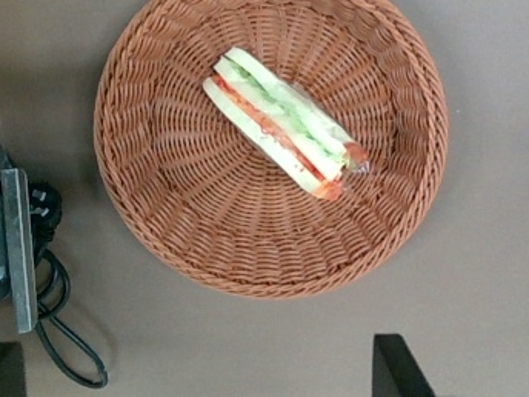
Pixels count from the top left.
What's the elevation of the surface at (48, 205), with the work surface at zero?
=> approx. 23mm
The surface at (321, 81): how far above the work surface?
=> approx. 17mm
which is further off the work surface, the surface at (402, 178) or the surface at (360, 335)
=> the surface at (402, 178)
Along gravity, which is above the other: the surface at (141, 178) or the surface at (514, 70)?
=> the surface at (141, 178)
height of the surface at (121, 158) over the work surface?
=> approx. 45mm
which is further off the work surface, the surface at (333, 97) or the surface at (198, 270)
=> the surface at (198, 270)
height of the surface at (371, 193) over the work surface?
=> approx. 17mm
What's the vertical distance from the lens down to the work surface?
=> approx. 528mm
